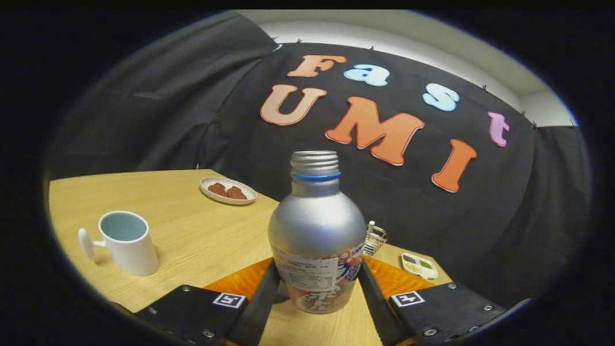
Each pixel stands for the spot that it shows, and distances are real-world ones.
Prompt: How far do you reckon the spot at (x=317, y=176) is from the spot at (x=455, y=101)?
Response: Best guess: 103.5 cm.

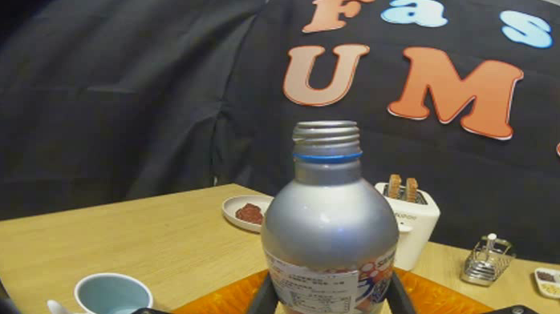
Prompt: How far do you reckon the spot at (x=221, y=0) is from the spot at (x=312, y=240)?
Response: Best guess: 112.8 cm.

